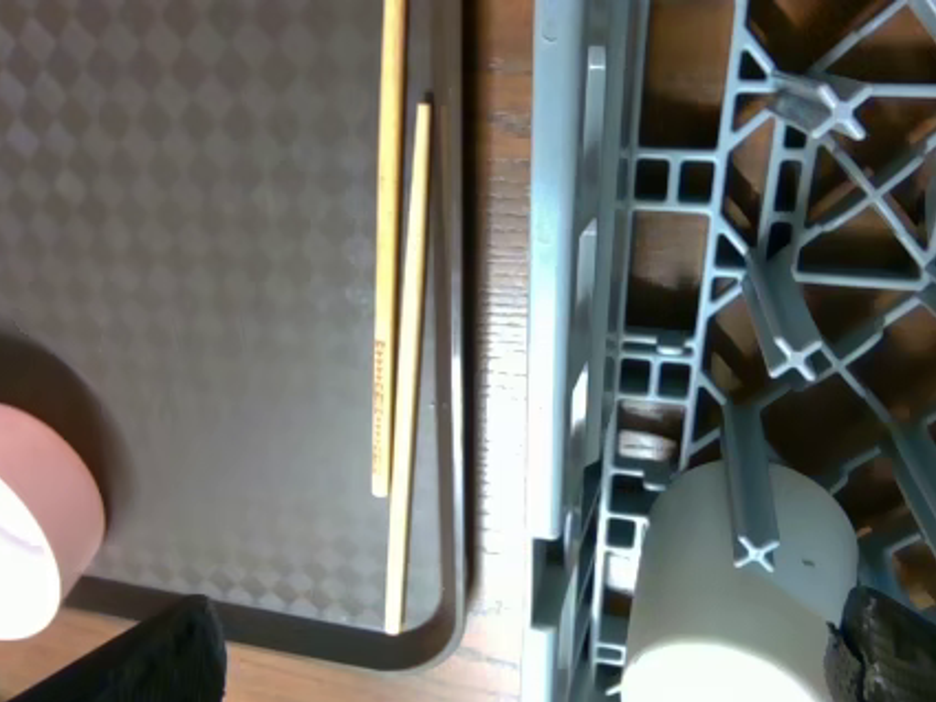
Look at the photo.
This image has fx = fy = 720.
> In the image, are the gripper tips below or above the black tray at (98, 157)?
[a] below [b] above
[a] below
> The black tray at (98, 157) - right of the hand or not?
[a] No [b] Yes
[a] No
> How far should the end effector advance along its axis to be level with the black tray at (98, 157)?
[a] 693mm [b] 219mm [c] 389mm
[b] 219mm
